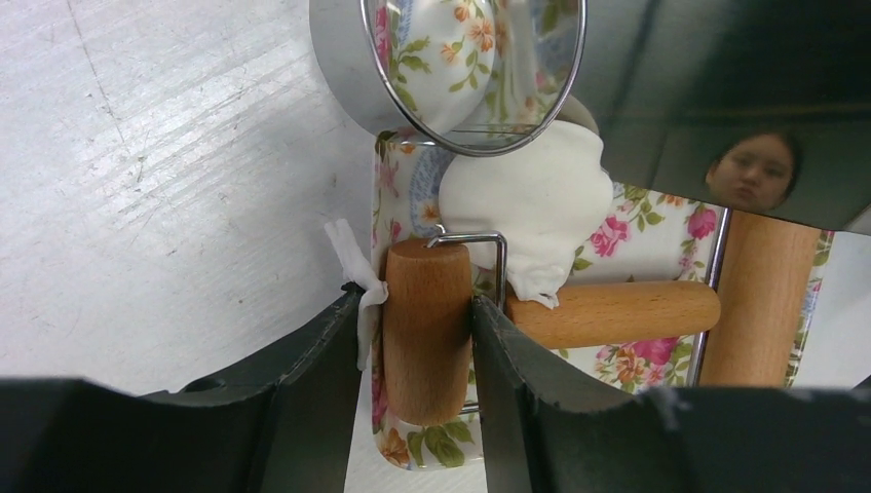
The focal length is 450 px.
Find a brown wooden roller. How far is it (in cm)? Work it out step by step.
Position in the image: (625, 312)
Endpoints: (611, 283), (616, 343)
Apparent size = sqrt((616 - 611)^2 + (343 - 283)^2) = 60 px
True size ≈ 2.4 cm
Depth = focal length * true size / apparent size = 450 * 2.4 / 60 = 18.0 cm
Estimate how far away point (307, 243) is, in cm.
15.3
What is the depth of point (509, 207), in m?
0.156
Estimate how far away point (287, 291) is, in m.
0.156
